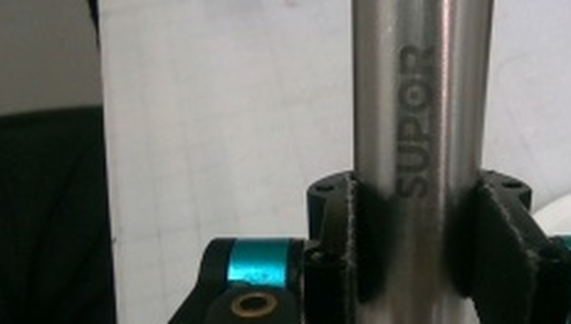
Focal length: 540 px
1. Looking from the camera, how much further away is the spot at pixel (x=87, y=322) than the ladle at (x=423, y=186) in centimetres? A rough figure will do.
40 centimetres behind.
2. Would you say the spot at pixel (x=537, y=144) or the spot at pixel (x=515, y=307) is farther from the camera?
the spot at pixel (x=537, y=144)
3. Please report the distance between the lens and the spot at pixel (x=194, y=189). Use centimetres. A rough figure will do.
Close to 35 centimetres.
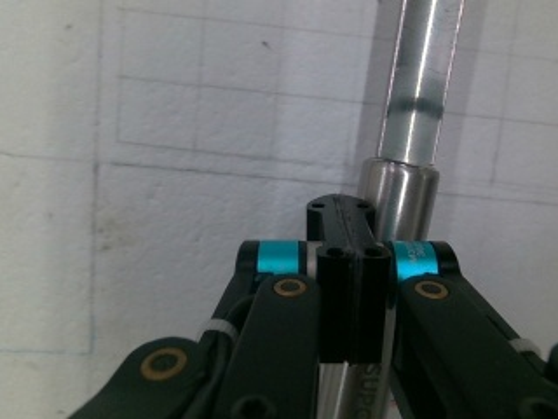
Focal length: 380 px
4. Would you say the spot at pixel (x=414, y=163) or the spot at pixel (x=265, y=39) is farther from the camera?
the spot at pixel (x=265, y=39)
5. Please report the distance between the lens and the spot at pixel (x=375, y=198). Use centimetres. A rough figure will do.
Close to 10 centimetres.
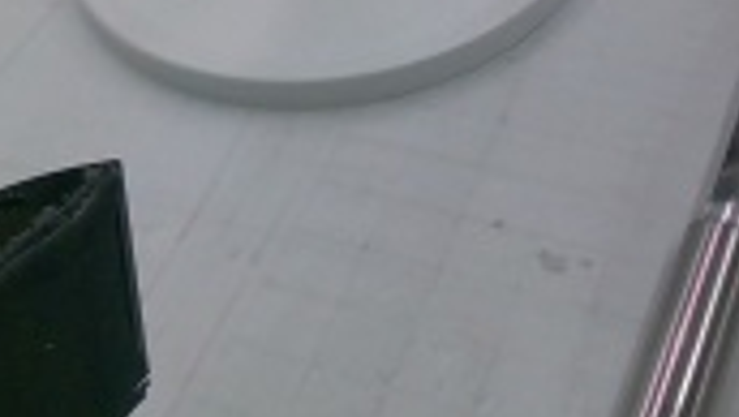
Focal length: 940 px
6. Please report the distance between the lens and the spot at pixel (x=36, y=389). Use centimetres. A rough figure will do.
Close to 8 centimetres.
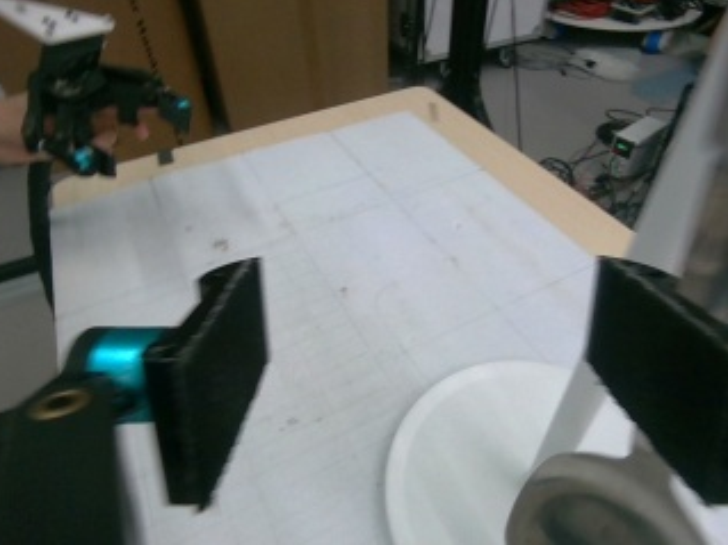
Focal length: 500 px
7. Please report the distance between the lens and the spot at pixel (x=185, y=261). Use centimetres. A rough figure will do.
Close to 53 centimetres.
